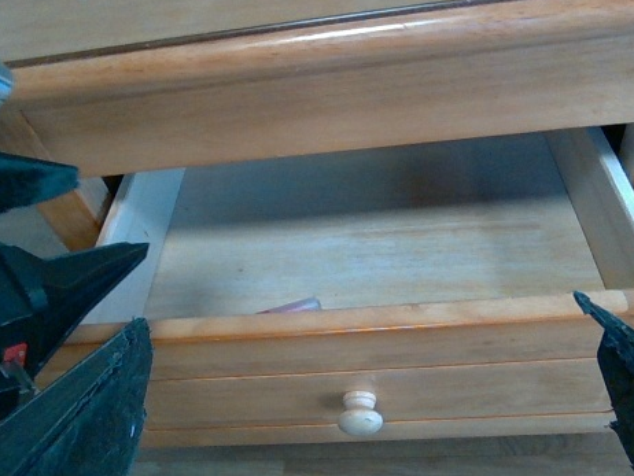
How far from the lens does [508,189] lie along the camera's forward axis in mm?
449

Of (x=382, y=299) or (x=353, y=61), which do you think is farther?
(x=382, y=299)

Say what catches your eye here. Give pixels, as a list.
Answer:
- marker (292, 307)

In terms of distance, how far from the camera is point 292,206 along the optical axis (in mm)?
477

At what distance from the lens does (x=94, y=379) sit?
8.1cm

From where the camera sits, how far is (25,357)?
223 mm

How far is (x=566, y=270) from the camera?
15.36 inches

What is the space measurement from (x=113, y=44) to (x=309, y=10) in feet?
0.35

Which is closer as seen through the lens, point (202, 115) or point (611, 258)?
point (202, 115)

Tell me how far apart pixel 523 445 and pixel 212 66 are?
0.53m

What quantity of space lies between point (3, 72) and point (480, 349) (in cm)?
24.7

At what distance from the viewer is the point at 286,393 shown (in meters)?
0.32

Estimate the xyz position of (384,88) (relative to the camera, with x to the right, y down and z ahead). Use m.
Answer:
(0.038, -0.084, 0.301)

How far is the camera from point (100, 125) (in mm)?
327

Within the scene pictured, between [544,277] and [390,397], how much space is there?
6.10 inches

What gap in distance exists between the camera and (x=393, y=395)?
312 mm

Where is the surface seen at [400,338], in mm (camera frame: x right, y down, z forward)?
(40, 49, 269)

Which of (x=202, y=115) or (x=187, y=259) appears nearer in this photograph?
(x=202, y=115)
